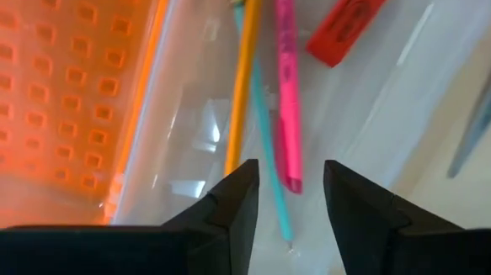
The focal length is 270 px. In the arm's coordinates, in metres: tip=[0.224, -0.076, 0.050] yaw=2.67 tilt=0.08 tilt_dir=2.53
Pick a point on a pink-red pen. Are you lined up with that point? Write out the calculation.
Pink-red pen: pixel (286, 81)
Spot straight below the gripper: (281, 125)
Error right in the image ≈ 0.003 m
Error up in the image ≈ 0.025 m
Image right, in the arm's axes = (cos(yaw), sin(yaw)) = (cos(2.67), sin(2.67)) = (-0.891, 0.454)
Image up, in the arm's axes = (-sin(yaw), cos(yaw)) = (-0.454, -0.891)
Move = error right × image right + error up × image up = 0.003 × (-0.891, 0.454) + 0.025 × (-0.454, -0.891) = (-0.014, -0.021) m
Goal = tip + move = (0.224, -0.076) + (-0.014, -0.021) = (0.210, -0.097) m
Distance to move = √((-0.014)² + (-0.021)²) = 0.025 m
Lined up (within 0.02 m)? 0.025 ≥ 0.02, so no
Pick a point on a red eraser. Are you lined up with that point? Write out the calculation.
Red eraser: pixel (349, 18)
Spot straight below the gripper: (281, 125)
Error right in the image ≈ 0.036 m
Error up in the image ≈ 0.059 m
Image right, in the arm's axes = (cos(yaw), sin(yaw)) = (cos(2.67), sin(2.67)) = (-0.891, 0.454)
Image up, in the arm's axes = (-sin(yaw), cos(yaw)) = (-0.454, -0.891)
Move = error right × image right + error up × image up = 0.036 × (-0.891, 0.454) + 0.059 × (-0.454, -0.891) = (-0.059, -0.036) m
Goal = tip + move = (0.224, -0.076) + (-0.059, -0.036) = (0.165, -0.112) m
Distance to move = √((-0.059)² + (-0.036)²) = 0.069 m
Lined up (within 0.02 m)? 0.069 ≥ 0.02, so no
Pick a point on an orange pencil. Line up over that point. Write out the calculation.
Orange pencil: pixel (242, 90)
Spot straight below the gripper: (281, 125)
Error right in the image ≈ -0.022 m
Error up in the image ≈ 0.023 m
Image right, in the arm's axes = (cos(yaw), sin(yaw)) = (cos(2.67), sin(2.67)) = (-0.891, 0.454)
Image up, in the arm's axes = (-sin(yaw), cos(yaw)) = (-0.454, -0.891)
Move = error right × image right + error up × image up = -0.022 × (-0.891, 0.454) + 0.023 × (-0.454, -0.891) = (0.009, -0.030) m
Goal = tip + move = (0.224, -0.076) + (0.009, -0.030) = (0.233, -0.106) m
Distance to move = √(0.009² + (-0.030)²) = 0.031 m
Lined up before moving (within 0.02 m)? 0.031 ≥ 0.02, so no
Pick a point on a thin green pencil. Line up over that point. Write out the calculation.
Thin green pencil: pixel (274, 179)
Spot straight below the gripper: (281, 125)
Error right in the image ≈ -0.003 m
Error up in the image ≈ -0.045 m
Image right, in the arm's axes = (cos(yaw), sin(yaw)) = (cos(2.67), sin(2.67)) = (-0.891, 0.454)
Image up, in the arm's axes = (-sin(yaw), cos(yaw)) = (-0.454, -0.891)
Move = error right × image right + error up × image up = -0.003 × (-0.891, 0.454) + (-0.045) × (-0.454, -0.891) = (0.023, 0.039) m
Goal = tip + move = (0.224, -0.076) + (0.023, 0.039) = (0.247, -0.037) m
Distance to move = √(0.023² + 0.039²) = 0.045 m
Lined up before moving (within 0.02 m)? 0.045 ≥ 0.02, so no
